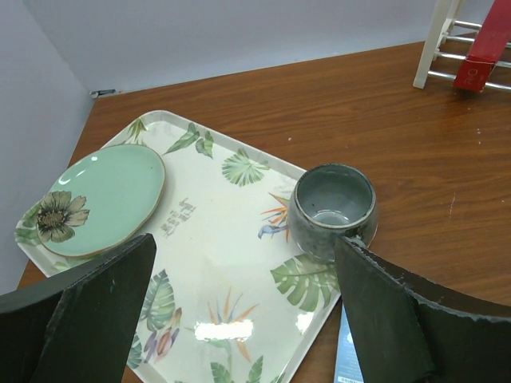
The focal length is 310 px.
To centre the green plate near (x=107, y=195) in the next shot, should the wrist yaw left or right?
Left.
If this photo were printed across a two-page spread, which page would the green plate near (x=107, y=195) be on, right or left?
Left.
